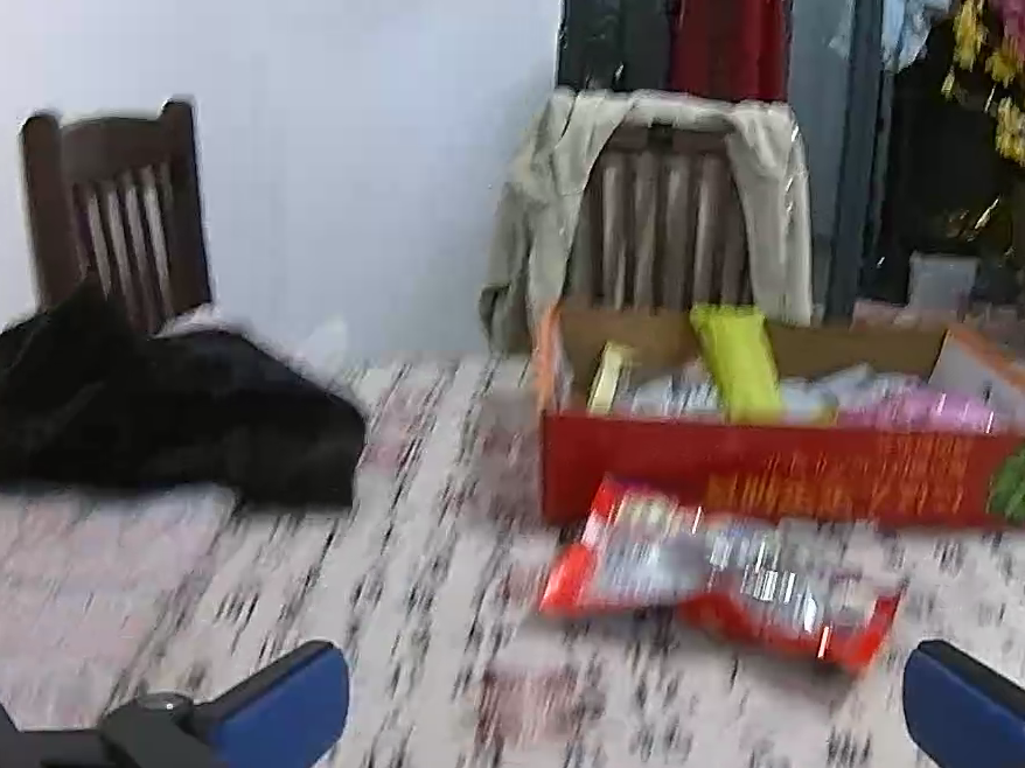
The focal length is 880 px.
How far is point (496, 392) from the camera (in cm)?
64.3
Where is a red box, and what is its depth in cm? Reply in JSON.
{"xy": [905, 477], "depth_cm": 45.8}
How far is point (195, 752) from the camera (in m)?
0.078
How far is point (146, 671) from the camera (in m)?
0.311
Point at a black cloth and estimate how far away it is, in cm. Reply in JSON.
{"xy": [74, 399], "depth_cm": 42.7}
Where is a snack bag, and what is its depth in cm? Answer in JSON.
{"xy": [736, 578], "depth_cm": 36.1}
